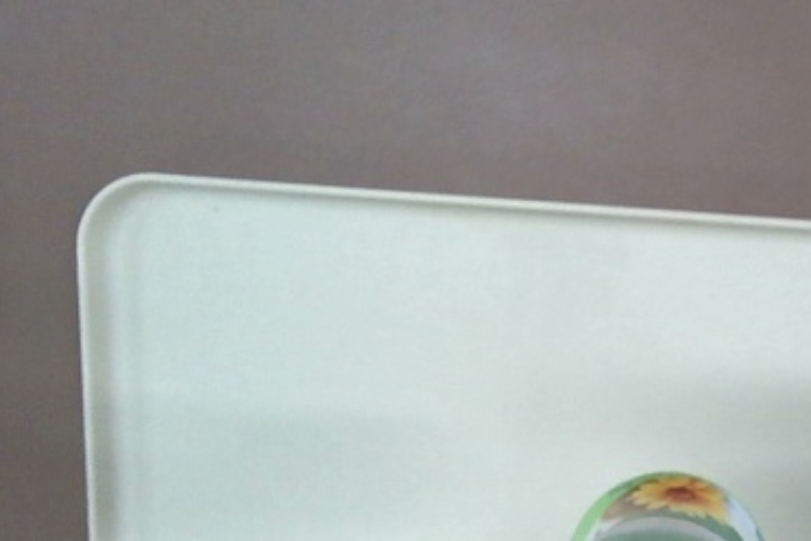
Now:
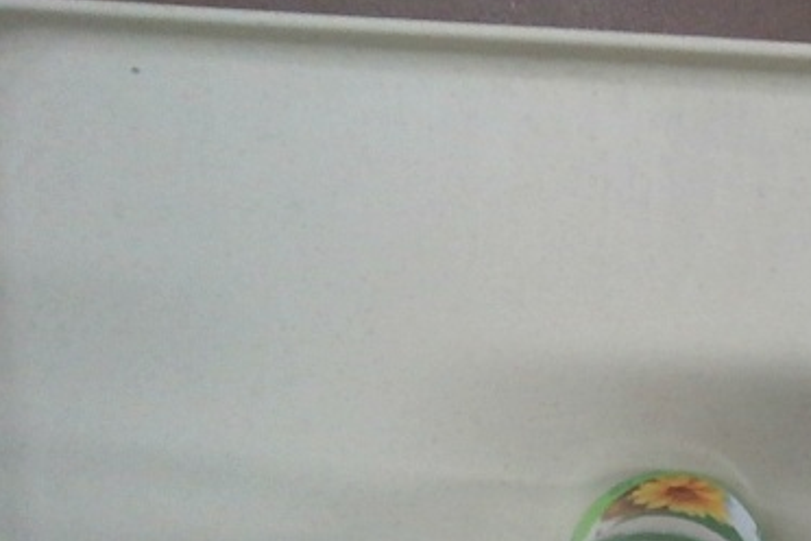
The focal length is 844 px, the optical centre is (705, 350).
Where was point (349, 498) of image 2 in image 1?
[328, 453]
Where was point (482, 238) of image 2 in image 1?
[403, 306]
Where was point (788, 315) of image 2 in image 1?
[575, 351]
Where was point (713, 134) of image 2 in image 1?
[531, 249]
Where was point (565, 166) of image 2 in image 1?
[449, 267]
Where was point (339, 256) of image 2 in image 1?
[322, 315]
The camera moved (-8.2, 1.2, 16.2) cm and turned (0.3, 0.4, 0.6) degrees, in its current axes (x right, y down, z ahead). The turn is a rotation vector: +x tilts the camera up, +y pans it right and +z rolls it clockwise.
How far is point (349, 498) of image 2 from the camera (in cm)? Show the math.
In image 1: (328, 453)
Lens distortion: small
With the camera's turn undone = (328, 453) rotated by (-0.3, -0.4, -0.6) degrees = (322, 462)
Shift in y = 462 - 498 = -36 px
Pixels from centre = 462 - 350 = 112 px
Depth = (focal length · move down - pixels from centre · move ahead) / shift = (844 · 1.2 - 112 · 16.2) / (-36) = (1012.8 - 1814.4) / (-36) = -801.6 / (-36) = 22.3 cm
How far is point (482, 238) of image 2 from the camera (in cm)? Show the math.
In image 1: (403, 306)
Lens distortion: small
With the camera's turn undone = (403, 306) rotated by (-0.3, -0.4, -0.6) degrees = (396, 314)
Shift in x = 396 - 482 = -86 px
Pixels from centre = 396 - 705 = -309 px
Depth = (focal length · move right - pixels from centre · move ahead) / shift = (844 · (-8.2) - (-309) · 16.2) / (-86) = (-6920.8 - (-5005.8)) / (-86) = -1915 / (-86) = 22.3 cm
